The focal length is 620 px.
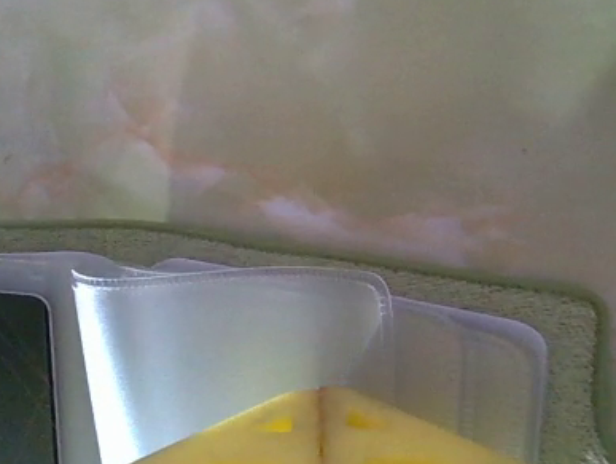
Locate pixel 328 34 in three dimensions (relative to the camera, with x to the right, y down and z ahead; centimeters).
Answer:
(0.3, -3.0, 9.1)

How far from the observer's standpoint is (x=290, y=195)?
10.1cm

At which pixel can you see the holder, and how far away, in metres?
(565, 351), 0.083 metres

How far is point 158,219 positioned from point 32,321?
0.03m

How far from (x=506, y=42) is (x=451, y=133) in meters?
0.01

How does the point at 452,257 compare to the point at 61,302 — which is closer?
the point at 452,257

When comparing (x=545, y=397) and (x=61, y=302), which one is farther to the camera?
(x=61, y=302)

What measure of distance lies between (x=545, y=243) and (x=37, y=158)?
4.10 inches

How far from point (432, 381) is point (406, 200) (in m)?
0.03

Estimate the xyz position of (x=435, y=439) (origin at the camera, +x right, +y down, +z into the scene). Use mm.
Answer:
(15, 25, 76)

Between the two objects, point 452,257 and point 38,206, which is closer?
point 452,257

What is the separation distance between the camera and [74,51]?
0.392 feet

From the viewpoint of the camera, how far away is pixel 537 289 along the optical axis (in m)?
0.08

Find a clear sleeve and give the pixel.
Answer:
(225, 346)

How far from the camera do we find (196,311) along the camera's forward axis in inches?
4.14

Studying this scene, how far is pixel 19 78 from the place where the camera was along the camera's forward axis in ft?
0.43

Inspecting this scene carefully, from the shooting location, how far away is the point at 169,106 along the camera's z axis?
11.0cm

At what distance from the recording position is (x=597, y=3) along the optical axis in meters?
0.07

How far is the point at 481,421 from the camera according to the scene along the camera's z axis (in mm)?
90
